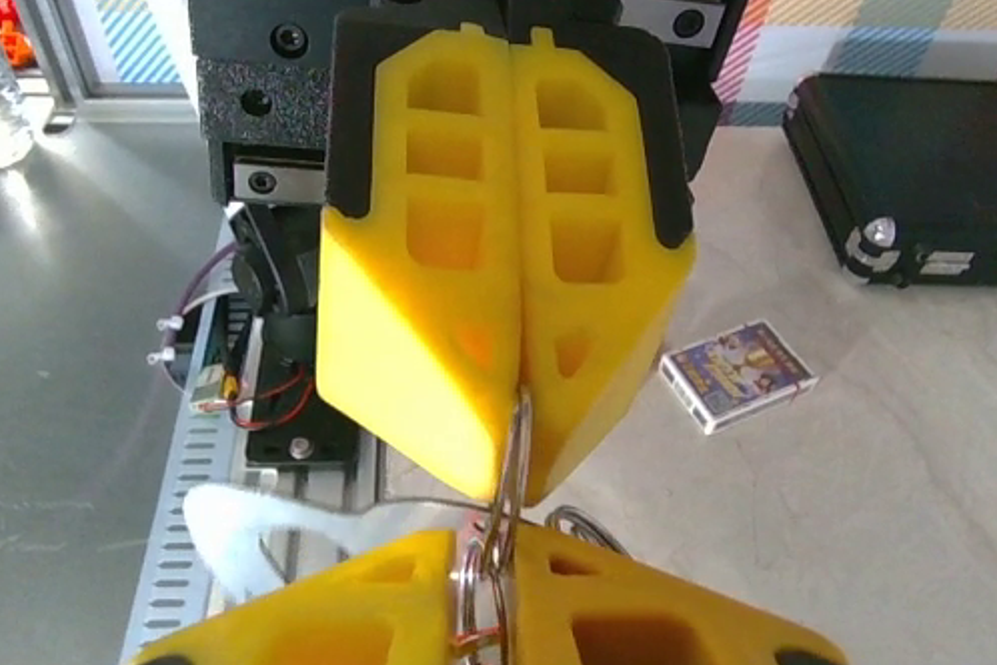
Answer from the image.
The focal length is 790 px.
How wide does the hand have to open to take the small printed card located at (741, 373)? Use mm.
58
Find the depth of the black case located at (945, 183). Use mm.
602
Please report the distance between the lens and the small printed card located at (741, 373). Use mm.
531
